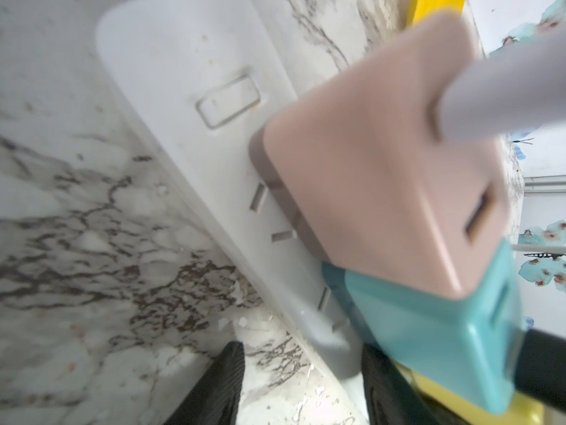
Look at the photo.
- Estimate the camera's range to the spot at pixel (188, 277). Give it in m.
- about 0.088m
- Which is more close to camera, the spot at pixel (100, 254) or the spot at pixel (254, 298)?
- the spot at pixel (100, 254)
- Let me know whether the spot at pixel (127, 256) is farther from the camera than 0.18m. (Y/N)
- N
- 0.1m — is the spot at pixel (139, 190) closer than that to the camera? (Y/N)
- Y
